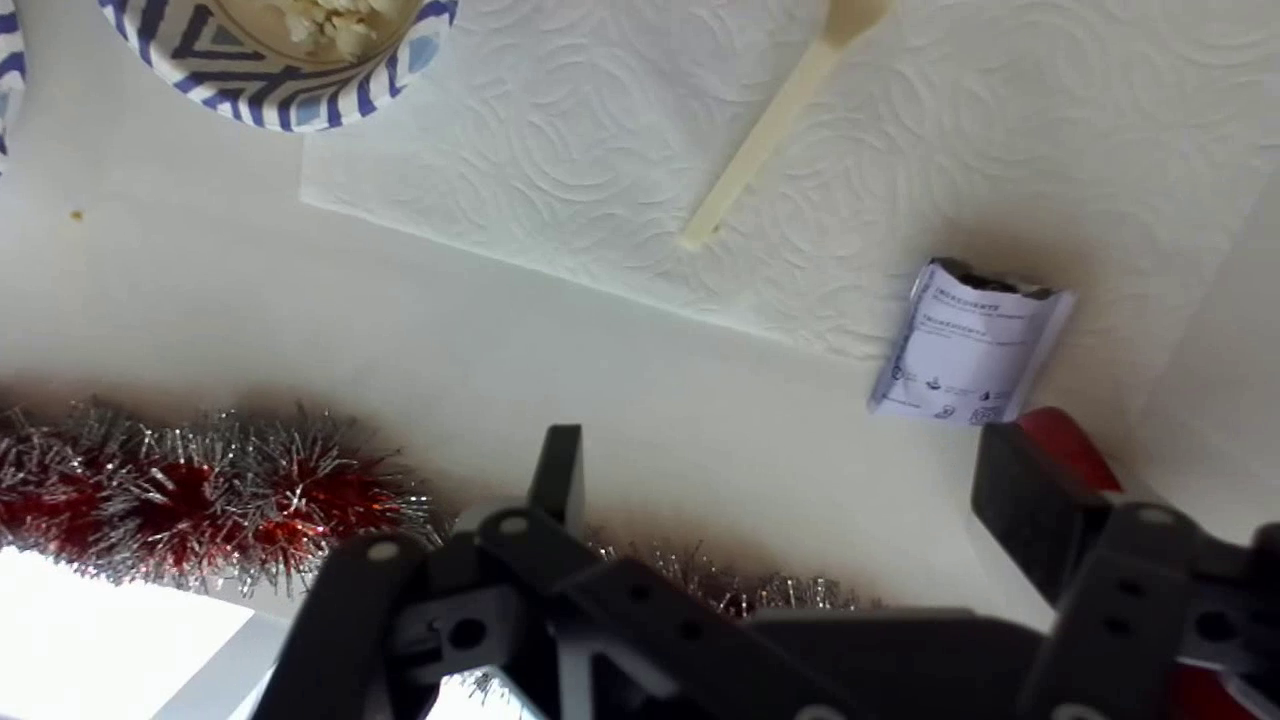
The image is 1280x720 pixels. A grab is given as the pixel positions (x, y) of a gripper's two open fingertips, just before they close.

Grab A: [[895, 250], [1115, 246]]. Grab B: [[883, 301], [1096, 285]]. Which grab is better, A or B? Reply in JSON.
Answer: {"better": "B", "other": "slips"}

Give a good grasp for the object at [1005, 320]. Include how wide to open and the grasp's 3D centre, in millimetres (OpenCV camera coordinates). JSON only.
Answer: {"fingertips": [[878, 318], [1092, 304]], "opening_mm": 79, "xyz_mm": [134, -21, 290]}

